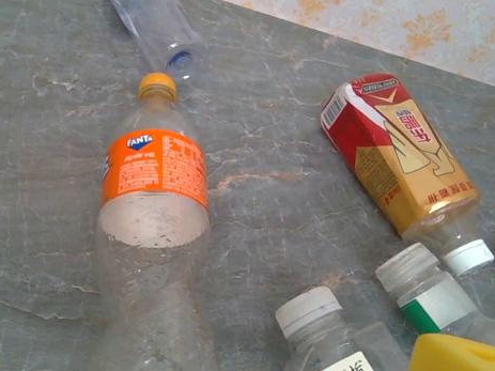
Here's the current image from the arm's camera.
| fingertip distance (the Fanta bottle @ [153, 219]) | 145 millimetres. |
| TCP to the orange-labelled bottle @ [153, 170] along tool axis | 164 millimetres. |
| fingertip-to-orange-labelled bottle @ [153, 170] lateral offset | 29 millimetres left. |
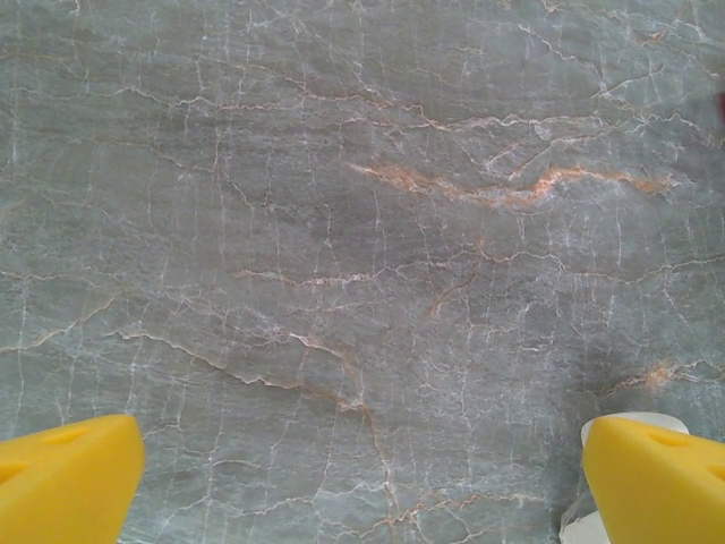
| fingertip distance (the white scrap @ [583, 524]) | 173 millimetres. |
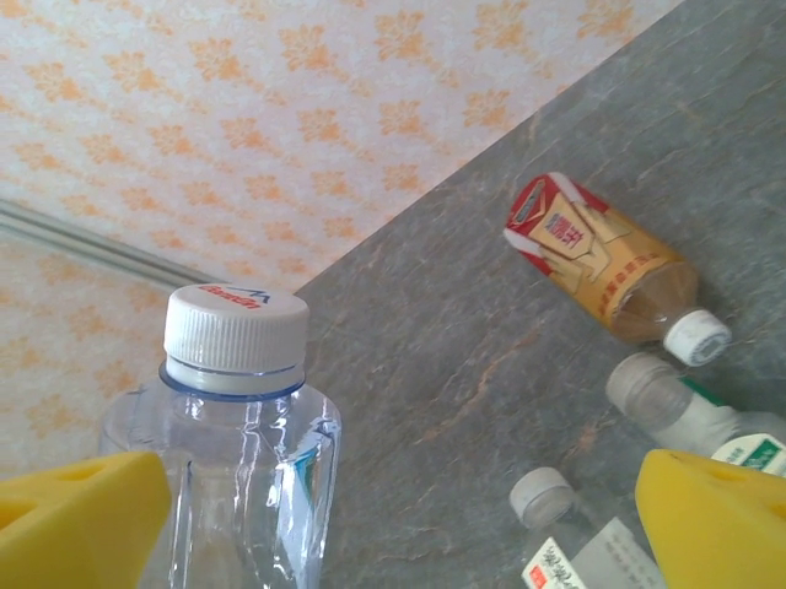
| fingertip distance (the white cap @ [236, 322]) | 47 millimetres. |
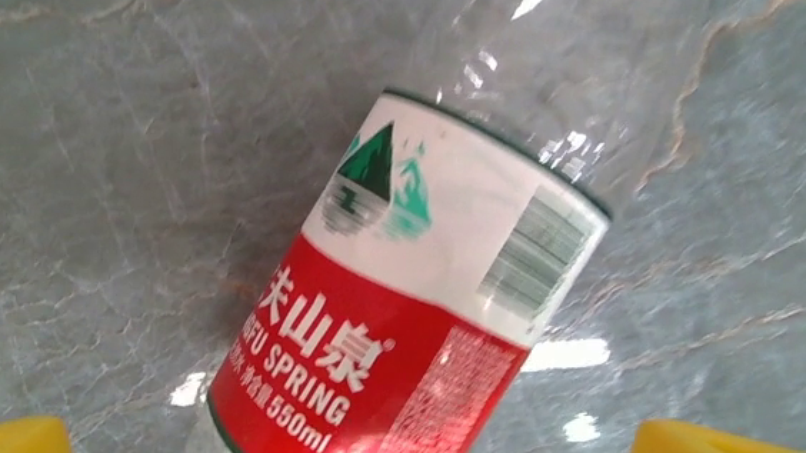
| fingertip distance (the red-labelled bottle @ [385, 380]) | 28 millimetres. |
